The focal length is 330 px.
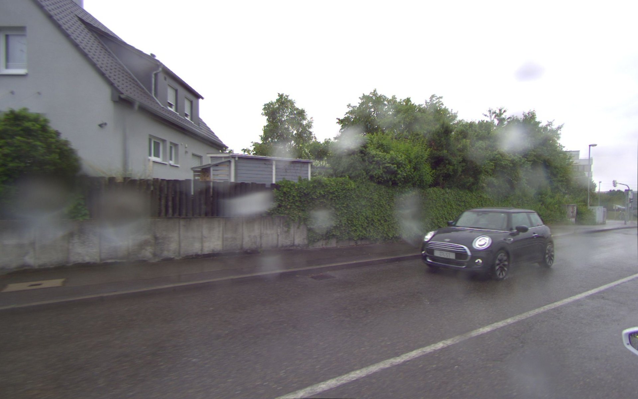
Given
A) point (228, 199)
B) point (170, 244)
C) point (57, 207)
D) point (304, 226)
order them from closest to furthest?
point (57, 207) < point (170, 244) < point (228, 199) < point (304, 226)

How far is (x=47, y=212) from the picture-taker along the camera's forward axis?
20.3 ft

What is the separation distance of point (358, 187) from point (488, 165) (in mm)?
8696

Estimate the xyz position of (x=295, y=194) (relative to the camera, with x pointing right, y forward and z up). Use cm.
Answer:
(-72, 910, 20)

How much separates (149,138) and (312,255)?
7.32 metres

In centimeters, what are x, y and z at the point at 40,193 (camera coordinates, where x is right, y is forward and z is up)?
(-523, 609, 15)

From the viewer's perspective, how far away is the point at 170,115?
12.2 metres

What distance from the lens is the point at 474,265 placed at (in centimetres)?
705

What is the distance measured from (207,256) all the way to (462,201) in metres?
10.7

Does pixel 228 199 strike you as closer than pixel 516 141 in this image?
Yes

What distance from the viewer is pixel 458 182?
13.9m

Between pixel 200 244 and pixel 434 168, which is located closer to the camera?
pixel 200 244

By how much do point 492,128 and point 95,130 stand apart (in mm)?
17827

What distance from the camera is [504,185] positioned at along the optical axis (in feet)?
55.0

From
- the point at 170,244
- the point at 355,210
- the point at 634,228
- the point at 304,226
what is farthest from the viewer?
the point at 634,228

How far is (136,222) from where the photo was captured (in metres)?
6.90

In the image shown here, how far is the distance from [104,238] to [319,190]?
520 cm

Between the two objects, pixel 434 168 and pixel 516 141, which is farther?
pixel 516 141

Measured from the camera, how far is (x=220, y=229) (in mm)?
7934

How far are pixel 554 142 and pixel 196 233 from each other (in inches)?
1358

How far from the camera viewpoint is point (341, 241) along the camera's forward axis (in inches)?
394

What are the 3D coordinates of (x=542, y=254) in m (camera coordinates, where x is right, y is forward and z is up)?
(5.51, 8.16, -1.25)

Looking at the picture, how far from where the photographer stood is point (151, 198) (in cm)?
718
